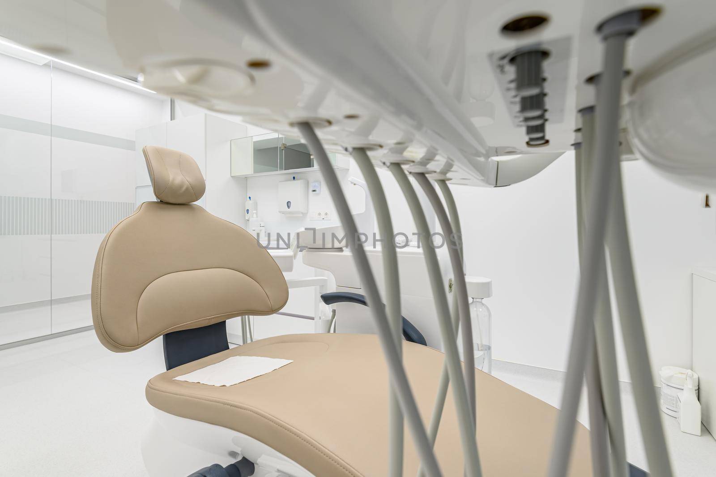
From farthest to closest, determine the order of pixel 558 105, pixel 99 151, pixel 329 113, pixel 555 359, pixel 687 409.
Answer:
1. pixel 99 151
2. pixel 555 359
3. pixel 687 409
4. pixel 558 105
5. pixel 329 113

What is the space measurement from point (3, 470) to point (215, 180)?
8.32 feet

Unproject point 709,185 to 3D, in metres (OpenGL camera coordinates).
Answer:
(0.25, 0.04, -0.25)

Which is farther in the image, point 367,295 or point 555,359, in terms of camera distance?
point 555,359

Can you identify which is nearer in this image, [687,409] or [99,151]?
[687,409]

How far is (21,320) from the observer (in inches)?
115

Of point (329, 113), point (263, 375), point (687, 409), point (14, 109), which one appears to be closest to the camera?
point (329, 113)

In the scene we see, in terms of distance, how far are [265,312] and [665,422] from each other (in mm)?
1909

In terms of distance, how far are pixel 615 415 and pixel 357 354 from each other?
3.09 ft

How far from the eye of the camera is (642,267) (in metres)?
1.92

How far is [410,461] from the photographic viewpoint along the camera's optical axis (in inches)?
23.6

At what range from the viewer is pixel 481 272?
2.37 metres

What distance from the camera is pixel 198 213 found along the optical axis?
124 cm

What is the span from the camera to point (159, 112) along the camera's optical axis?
4266 millimetres

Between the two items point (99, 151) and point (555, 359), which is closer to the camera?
point (555, 359)

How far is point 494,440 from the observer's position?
66 cm

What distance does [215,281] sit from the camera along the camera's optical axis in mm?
1170

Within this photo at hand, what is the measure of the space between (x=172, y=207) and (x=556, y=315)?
2.17 metres

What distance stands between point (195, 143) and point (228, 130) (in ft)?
1.16

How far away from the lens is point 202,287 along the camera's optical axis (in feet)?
3.69

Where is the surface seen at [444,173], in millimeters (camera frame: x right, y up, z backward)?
(102, 77, -412)

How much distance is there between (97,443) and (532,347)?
7.81 feet

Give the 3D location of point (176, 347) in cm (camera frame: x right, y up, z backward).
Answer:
(-57, -34, -110)
